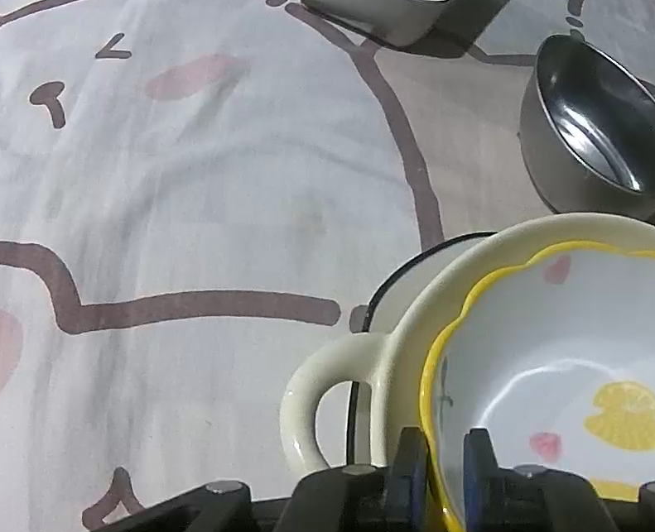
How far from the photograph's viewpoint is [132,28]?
0.335 meters

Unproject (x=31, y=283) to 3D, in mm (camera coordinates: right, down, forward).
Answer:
(-127, 6, 242)

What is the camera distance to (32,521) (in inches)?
7.54

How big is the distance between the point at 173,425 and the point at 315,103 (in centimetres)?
18.0

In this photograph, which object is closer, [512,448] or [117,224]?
[512,448]

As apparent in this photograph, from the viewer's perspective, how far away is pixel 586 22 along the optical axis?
0.413 metres

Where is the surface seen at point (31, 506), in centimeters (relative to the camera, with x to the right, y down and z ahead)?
(-11.1, 8.3, 19.4)

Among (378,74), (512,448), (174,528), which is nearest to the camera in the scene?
(174,528)

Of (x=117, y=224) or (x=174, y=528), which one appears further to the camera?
(x=117, y=224)

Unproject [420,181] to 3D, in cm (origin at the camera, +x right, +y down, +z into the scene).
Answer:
(4.5, -4.1, 29.9)

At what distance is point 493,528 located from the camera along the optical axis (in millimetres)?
95

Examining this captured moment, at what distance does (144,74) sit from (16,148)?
80 mm

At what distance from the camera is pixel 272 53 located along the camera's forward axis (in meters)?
0.336

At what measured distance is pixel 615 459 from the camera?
0.191 meters

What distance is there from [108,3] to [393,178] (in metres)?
0.216

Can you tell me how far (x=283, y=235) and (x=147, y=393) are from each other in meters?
0.091

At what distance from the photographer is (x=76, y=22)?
334 millimetres

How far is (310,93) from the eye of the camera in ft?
1.058

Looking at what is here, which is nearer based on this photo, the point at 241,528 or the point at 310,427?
the point at 241,528

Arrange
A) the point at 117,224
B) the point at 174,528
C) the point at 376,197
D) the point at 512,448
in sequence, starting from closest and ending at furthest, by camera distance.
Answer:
the point at 174,528 → the point at 512,448 → the point at 117,224 → the point at 376,197

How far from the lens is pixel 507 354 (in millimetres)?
205

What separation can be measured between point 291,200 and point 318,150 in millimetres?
34

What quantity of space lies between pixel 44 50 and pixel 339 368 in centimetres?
27.4
